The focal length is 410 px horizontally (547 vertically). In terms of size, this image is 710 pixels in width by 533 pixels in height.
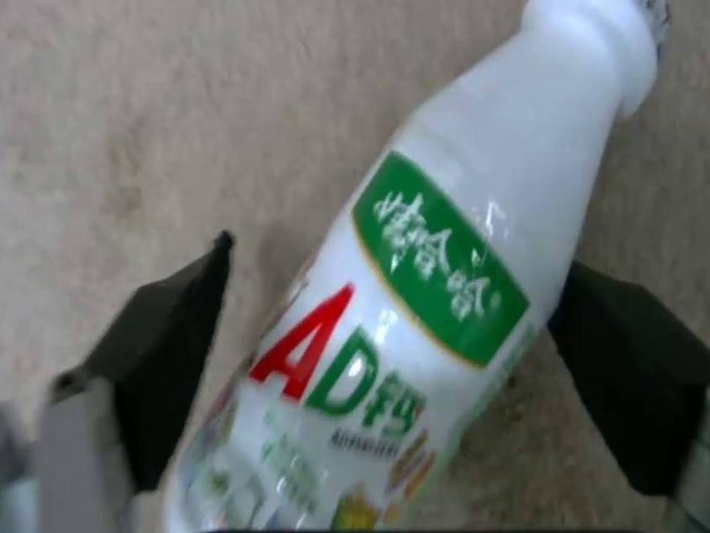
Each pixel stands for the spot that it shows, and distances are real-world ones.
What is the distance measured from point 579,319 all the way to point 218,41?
14.5 centimetres

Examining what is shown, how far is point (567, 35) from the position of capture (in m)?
0.106

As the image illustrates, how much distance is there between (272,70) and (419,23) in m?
0.056

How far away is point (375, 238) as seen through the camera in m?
0.096

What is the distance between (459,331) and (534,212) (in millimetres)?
28

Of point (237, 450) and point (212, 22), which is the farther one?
point (212, 22)

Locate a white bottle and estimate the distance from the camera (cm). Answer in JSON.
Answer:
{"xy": [434, 281], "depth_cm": 9.1}

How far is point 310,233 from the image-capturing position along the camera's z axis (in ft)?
0.495

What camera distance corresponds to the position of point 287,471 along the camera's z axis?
0.302ft

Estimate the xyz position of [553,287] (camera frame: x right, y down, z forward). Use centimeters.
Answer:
(4.7, 0.4, 9.7)

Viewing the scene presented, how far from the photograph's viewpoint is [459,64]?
0.147 m

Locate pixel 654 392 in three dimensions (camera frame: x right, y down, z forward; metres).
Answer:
(0.061, 0.019, 0.083)

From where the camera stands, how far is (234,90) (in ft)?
0.510

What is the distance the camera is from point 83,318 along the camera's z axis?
0.518 ft

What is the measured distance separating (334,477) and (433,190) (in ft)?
0.179

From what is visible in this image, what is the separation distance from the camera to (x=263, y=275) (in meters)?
0.153

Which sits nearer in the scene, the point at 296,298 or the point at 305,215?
the point at 296,298

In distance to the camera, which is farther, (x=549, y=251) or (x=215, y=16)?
(x=215, y=16)
